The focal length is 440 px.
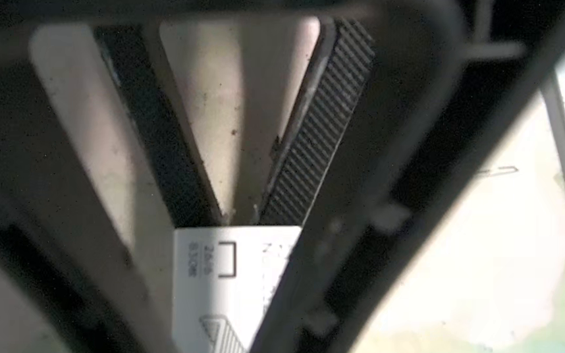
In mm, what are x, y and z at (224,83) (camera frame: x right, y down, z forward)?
(-16, -23, 117)

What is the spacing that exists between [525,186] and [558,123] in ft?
0.071

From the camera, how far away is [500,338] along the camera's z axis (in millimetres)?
116

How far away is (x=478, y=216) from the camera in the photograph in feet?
0.398

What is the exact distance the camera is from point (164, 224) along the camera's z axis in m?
0.108

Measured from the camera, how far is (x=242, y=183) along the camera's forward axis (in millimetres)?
113

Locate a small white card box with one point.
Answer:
(218, 297)

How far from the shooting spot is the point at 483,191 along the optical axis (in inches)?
4.83

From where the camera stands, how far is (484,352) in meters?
0.114

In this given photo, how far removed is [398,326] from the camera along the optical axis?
112 mm

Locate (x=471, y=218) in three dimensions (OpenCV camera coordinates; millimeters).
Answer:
(48, 10, 121)

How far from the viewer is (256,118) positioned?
0.117 meters
